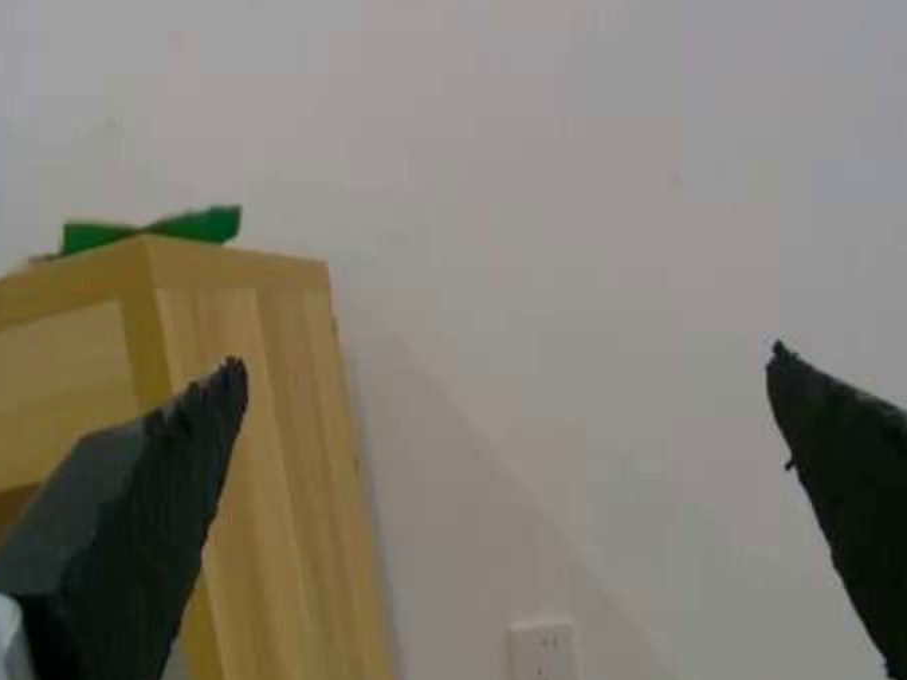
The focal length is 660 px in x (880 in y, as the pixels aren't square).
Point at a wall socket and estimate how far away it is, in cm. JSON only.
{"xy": [545, 644], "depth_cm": 86.6}
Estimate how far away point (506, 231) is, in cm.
82.6
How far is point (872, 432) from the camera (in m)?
0.095
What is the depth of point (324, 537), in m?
0.638
